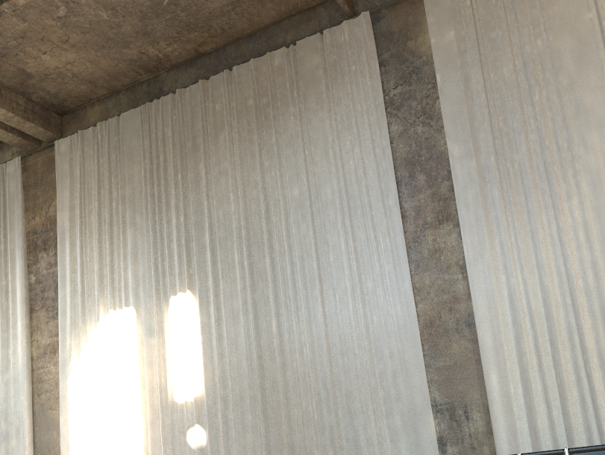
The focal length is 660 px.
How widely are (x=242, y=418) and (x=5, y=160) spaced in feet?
30.3

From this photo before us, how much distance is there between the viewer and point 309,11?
13040 mm

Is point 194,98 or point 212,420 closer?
point 212,420

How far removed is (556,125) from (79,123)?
406 inches

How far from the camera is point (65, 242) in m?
14.3

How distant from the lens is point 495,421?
9238 millimetres

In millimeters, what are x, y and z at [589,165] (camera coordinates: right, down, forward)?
(4198, -898, 9643)

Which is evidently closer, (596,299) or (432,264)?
(596,299)

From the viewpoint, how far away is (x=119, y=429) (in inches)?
488

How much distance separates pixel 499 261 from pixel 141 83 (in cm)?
878

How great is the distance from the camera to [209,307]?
479 inches

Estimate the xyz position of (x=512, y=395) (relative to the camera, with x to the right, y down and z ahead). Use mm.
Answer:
(3049, 2420, 9203)

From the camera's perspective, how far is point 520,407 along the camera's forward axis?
918cm

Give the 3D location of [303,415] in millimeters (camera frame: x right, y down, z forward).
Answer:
(9, 3122, 10686)

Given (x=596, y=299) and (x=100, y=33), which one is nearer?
(x=596, y=299)

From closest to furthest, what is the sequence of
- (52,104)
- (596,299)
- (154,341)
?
(596,299) < (154,341) < (52,104)

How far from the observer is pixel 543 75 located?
34.0 feet

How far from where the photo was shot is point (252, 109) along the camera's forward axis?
1286 cm

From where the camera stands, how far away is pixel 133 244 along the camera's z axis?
43.9 ft

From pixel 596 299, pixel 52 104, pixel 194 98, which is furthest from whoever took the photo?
pixel 52 104

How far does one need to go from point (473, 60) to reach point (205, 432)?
784 centimetres

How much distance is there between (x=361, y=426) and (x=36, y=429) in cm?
748

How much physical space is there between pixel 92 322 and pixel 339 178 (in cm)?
596
